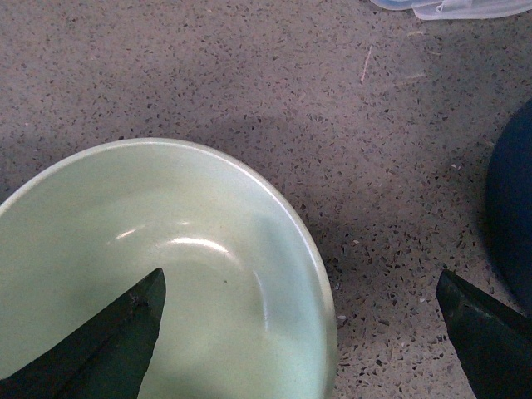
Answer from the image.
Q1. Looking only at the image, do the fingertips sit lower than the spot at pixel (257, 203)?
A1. yes

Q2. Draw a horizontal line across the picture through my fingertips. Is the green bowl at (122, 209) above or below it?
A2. above

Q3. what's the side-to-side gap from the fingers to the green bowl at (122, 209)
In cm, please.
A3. left by 7.0

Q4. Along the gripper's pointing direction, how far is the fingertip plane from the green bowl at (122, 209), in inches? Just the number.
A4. 1.8

